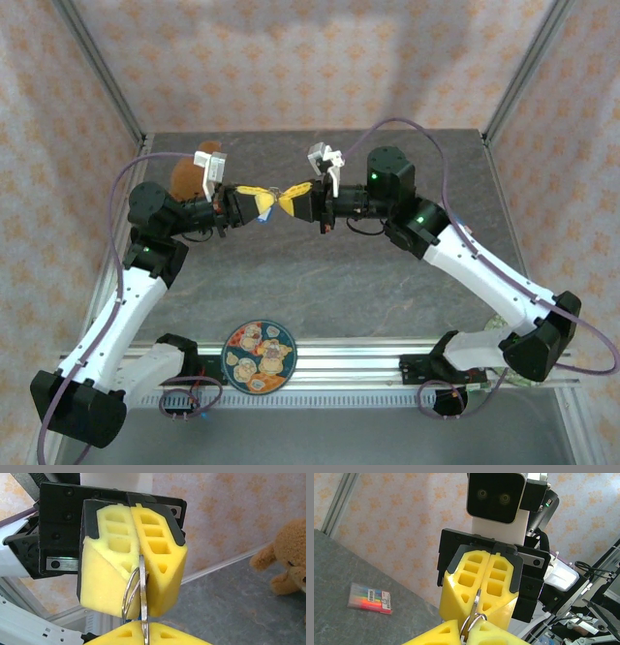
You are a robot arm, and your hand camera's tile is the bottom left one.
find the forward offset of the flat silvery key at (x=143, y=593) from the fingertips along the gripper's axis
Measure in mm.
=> 8 mm
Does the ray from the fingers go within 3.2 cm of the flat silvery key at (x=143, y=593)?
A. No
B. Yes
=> B
